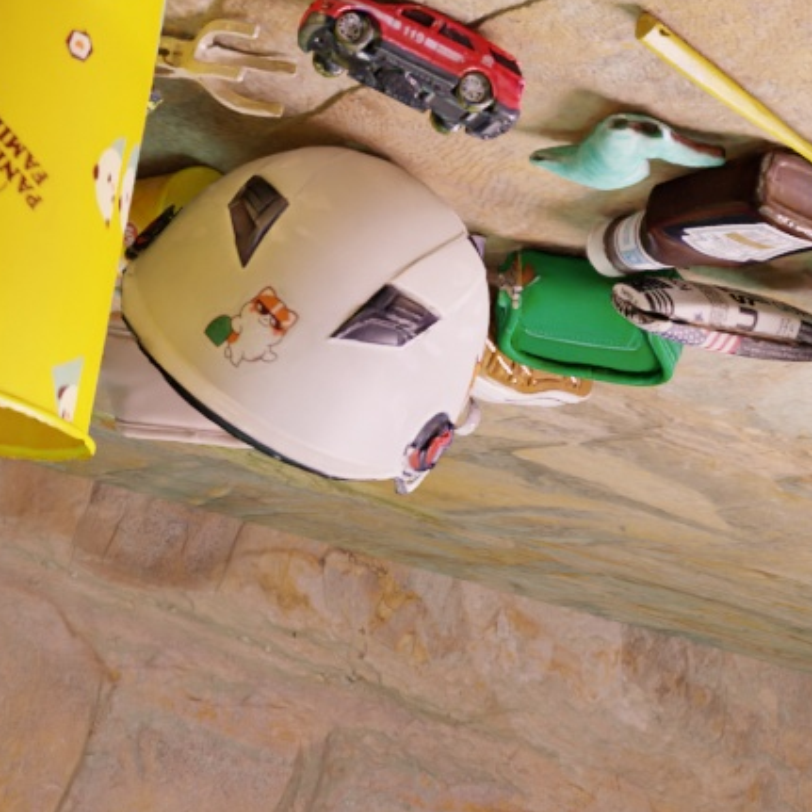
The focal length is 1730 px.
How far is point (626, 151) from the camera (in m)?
0.937
